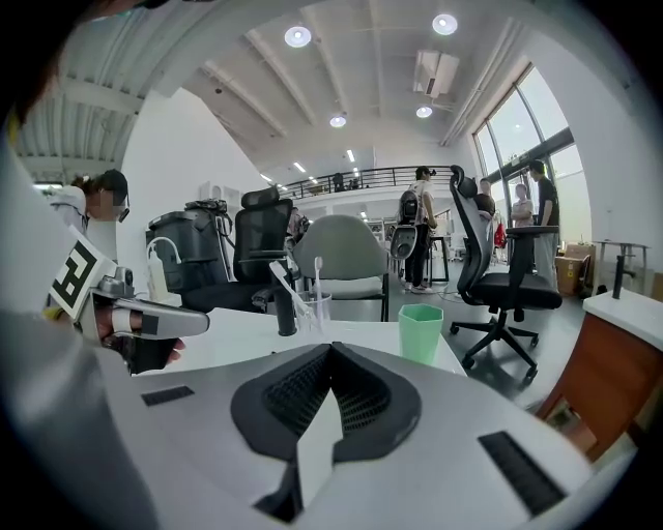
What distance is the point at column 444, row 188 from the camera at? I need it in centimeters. That's 424.3 cm.
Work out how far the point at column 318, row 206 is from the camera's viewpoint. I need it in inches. It's roughly 222.5 in from the lens.
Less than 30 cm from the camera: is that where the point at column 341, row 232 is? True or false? False
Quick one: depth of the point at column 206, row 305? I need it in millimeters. The point at column 206, row 305 sits about 583 mm away.
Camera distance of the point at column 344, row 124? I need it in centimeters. It's roughly 435.8 cm from the lens.
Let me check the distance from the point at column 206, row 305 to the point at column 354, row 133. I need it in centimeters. Roughly 636.3 cm.
